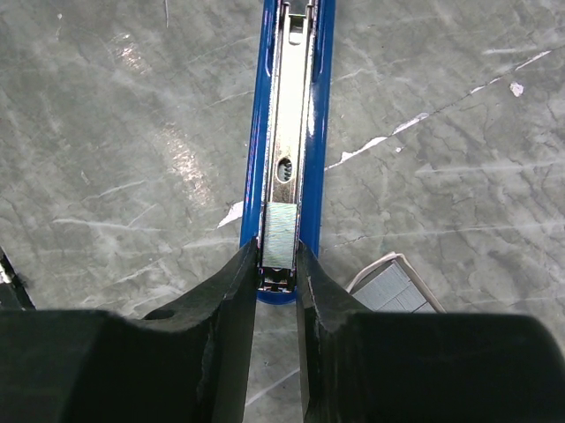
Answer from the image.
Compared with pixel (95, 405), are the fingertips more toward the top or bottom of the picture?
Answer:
The fingertips are nearer the top of the picture than pixel (95, 405).
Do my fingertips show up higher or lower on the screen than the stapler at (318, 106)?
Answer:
The fingertips are lower in the photo.
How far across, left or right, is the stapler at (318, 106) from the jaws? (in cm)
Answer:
Roughly 1.8 cm to the right.
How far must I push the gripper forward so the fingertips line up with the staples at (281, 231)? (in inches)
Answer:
Still 0.2 in.
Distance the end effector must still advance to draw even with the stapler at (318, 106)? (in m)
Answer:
Looks like 0.057 m.
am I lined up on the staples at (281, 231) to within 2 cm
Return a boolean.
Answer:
True
